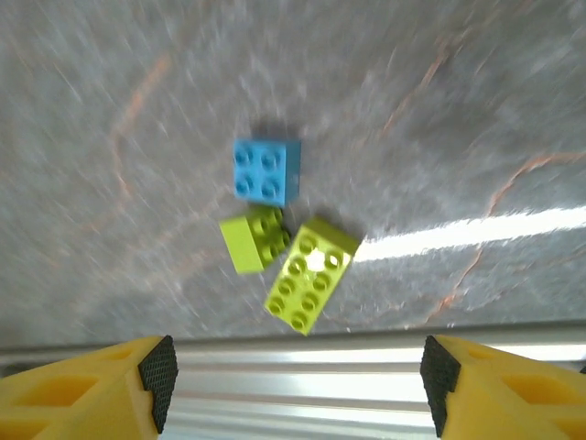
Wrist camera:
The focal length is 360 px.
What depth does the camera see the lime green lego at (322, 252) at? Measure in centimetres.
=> 19 cm
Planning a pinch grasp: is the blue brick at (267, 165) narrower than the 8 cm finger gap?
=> Yes
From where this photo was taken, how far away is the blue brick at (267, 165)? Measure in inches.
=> 7 in
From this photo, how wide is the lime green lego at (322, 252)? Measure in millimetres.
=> 30 mm
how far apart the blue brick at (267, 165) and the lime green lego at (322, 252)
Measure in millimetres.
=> 54 mm
